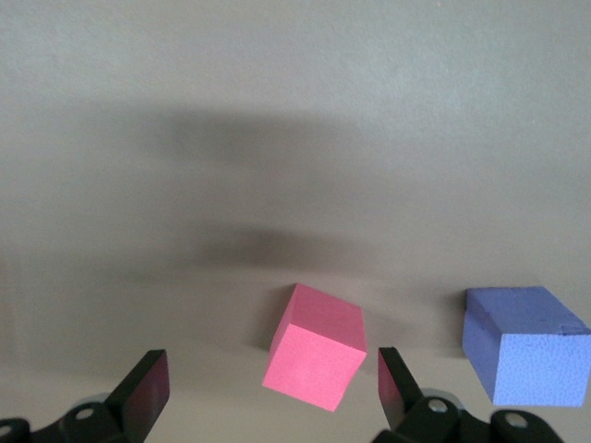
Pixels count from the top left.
If this photo were mirrored horizontally, which would appear on the right, the blue block at 526,345 or the pink block at 319,351? Answer: The pink block.
If someone pokes the right side of the pink block at 319,351 from the camera's perspective, does it slide closer or farther with respect to the blue block at 526,345? Answer: Farther.
